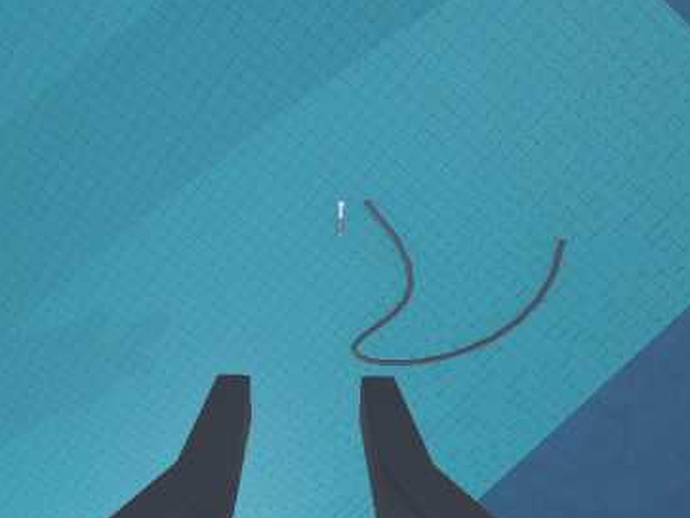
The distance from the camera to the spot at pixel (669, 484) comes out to 127.1 cm.
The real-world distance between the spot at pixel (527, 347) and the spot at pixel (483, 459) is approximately 10.3 cm.
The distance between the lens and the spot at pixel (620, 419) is 119.3 cm.
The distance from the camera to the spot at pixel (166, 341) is 30.8 cm.
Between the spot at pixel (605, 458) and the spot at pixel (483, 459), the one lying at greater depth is the spot at pixel (605, 458).
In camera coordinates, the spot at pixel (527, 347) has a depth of 33.5 cm.
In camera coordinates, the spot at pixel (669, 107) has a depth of 28.9 cm.
